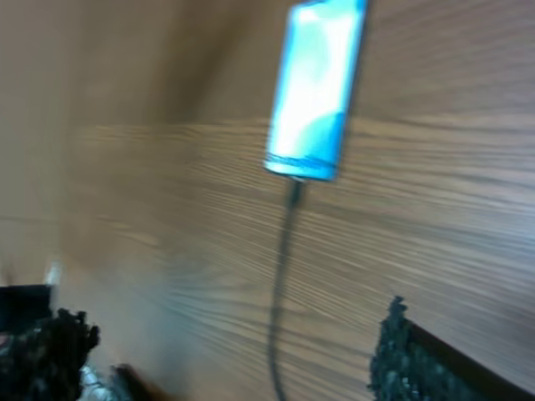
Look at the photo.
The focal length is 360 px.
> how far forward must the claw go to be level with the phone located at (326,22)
27.5 cm
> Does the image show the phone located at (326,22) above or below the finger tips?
Above
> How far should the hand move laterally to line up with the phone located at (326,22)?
Right 7.6 cm
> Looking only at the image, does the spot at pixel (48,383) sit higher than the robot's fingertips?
No
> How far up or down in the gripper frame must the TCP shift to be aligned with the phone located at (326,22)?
Up 8.0 cm
